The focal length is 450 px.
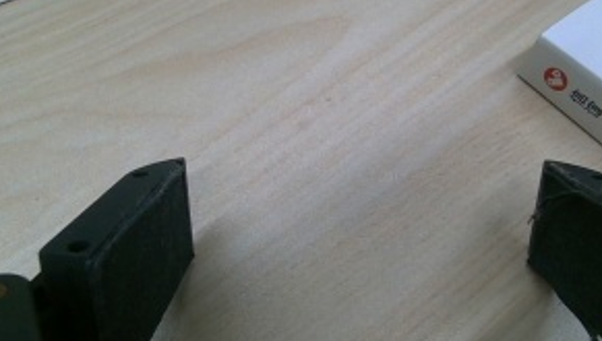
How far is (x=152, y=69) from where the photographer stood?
0.428 ft

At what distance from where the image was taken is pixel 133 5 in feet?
0.469

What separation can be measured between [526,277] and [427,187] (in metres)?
0.030

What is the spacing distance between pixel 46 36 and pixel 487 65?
13.2 cm

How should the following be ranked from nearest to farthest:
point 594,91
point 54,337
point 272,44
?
point 54,337 < point 594,91 < point 272,44

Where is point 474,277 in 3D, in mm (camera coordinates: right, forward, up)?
(39, 98, -24)

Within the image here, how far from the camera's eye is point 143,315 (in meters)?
0.075

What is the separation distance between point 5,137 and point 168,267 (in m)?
0.072

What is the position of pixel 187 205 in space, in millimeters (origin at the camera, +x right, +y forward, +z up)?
(-23, 91, -7)

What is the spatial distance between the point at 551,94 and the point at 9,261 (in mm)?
142

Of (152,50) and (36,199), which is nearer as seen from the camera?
(36,199)

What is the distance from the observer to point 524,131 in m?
0.115

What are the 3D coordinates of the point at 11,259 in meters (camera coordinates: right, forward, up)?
(-0.067, 0.106, -0.021)

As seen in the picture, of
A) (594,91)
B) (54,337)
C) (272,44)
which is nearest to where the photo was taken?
(54,337)

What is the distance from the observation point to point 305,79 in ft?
0.414

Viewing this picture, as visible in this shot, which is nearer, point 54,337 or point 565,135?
point 54,337

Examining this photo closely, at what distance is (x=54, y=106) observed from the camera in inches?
4.95

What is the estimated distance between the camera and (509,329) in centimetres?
9.3

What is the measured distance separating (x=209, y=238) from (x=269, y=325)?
2.4cm

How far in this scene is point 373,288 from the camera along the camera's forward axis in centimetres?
9.9

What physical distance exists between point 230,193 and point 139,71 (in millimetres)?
49

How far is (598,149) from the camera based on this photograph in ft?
0.368

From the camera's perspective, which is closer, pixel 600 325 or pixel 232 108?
pixel 600 325
